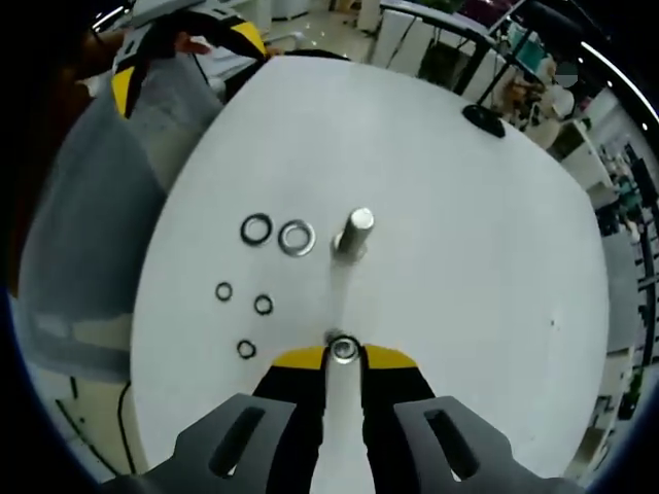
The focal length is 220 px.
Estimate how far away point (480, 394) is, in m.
0.172
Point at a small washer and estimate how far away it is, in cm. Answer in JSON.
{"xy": [254, 218], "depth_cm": 20.6}
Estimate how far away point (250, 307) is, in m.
0.181
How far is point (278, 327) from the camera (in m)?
0.178
